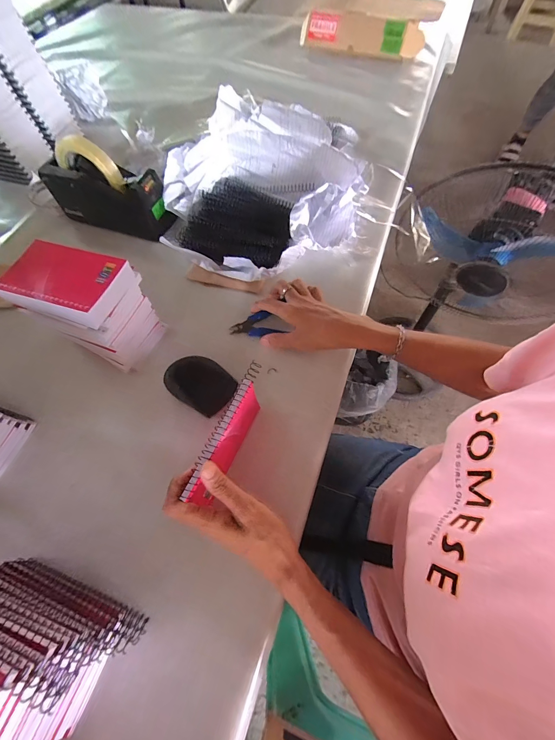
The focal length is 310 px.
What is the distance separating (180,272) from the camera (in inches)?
19.98

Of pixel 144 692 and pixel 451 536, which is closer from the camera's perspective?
pixel 451 536

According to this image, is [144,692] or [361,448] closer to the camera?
[144,692]

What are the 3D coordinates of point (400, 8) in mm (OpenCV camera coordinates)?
(311, -917, 797)

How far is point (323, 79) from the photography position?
2.468 ft

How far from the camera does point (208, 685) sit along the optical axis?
0.953 ft

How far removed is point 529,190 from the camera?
0.626m

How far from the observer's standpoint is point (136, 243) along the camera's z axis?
0.544 m

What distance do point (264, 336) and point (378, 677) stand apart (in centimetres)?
36.0

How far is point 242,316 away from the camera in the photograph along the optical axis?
18.25 inches

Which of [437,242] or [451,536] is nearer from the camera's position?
[451,536]

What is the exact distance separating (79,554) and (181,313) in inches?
12.67

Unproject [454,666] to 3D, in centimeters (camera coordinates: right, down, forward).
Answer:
(11.2, 18.7, 19.9)

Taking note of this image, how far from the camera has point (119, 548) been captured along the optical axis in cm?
33.2

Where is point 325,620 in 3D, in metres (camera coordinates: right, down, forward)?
(0.042, 0.216, 0.271)

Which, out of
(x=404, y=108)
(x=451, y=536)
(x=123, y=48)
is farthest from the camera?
(x=123, y=48)

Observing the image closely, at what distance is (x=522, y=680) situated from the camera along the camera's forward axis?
0.162 metres

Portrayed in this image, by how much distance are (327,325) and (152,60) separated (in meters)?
1.043

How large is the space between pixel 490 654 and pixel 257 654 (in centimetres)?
21.7

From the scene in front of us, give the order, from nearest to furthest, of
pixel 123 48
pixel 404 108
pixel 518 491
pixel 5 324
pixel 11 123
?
pixel 518 491
pixel 5 324
pixel 11 123
pixel 404 108
pixel 123 48

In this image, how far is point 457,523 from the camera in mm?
239

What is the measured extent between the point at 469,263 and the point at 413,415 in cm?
69.4

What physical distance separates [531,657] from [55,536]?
1.383 feet
